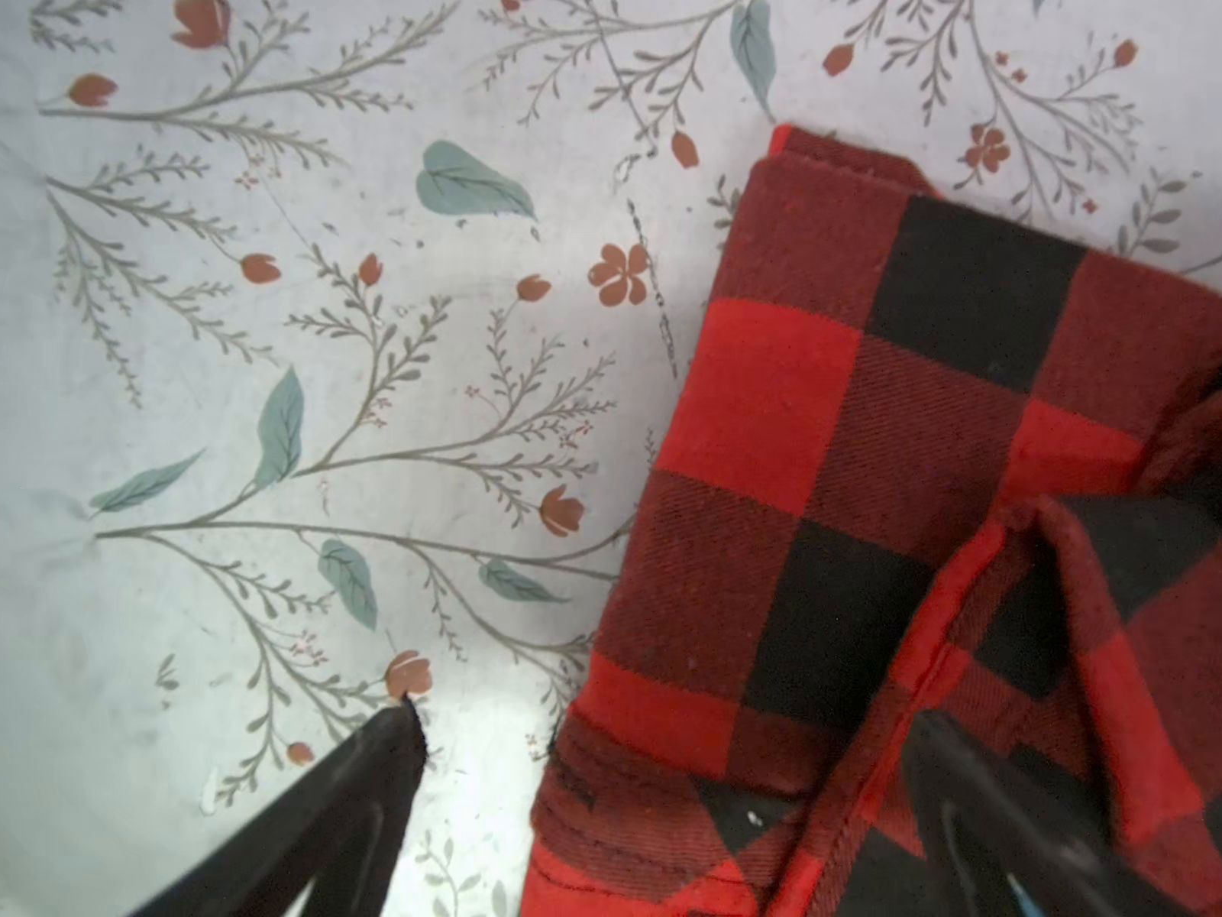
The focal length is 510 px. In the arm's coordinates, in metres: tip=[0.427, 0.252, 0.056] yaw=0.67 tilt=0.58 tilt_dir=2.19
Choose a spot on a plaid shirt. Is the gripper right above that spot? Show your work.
Plaid shirt: pixel (992, 431)
Going straight down, the gripper lands at: (663, 706)
Gap right in the picture ≈ 0.077 m
Gap up in the picture ≈ 0.058 m
Picture right, in the arm's axes = (cos(yaw), sin(yaw)) = (cos(0.67), sin(0.67)) = (0.784, 0.621)
Picture up, in the arm's axes = (-sin(yaw), cos(yaw)) = (-0.621, 0.784)
Move = gap right × picture right + gap up × picture up = 0.077 × (0.784, 0.621) + 0.058 × (-0.621, 0.784) = (0.024, 0.093) m
Target = tip + move = (0.427, 0.252) + (0.024, 0.093) = (0.451, 0.345) m
Distance to move = √(0.024² + 0.093²) = 0.096 m
Lined up (within 0.02 m)? 0.096 ≥ 0.02, so no
